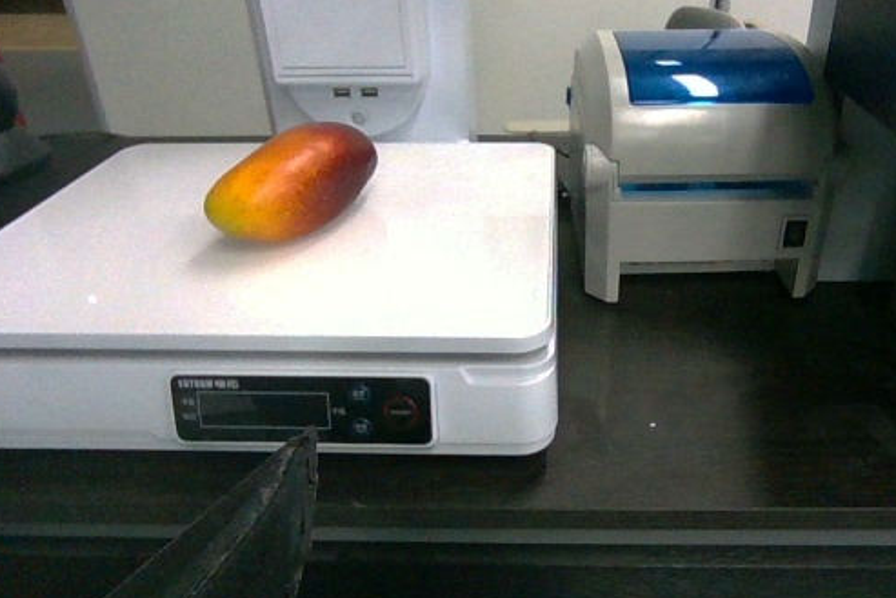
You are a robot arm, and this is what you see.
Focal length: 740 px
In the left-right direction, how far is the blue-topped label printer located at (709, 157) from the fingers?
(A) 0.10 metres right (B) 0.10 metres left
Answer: (A) 0.10 metres right
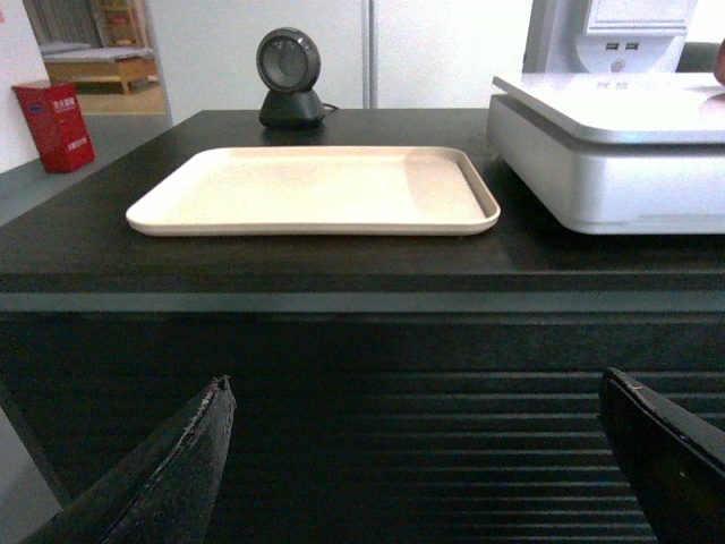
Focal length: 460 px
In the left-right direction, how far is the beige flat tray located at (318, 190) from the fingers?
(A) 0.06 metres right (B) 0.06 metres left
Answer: (B) 0.06 metres left
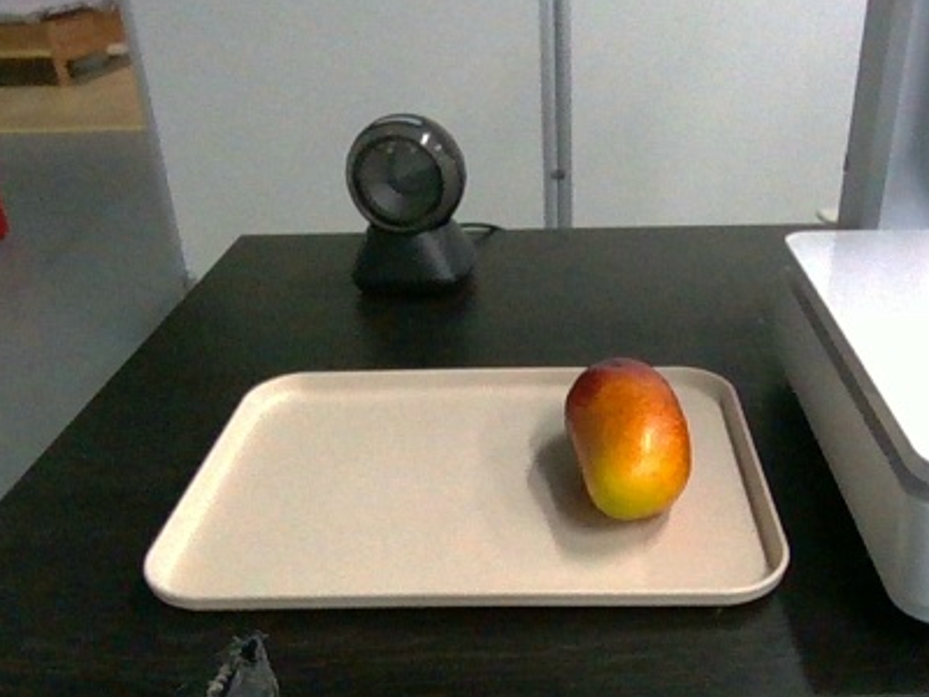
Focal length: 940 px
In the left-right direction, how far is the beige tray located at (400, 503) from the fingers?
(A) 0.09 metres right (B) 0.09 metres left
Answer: (B) 0.09 metres left
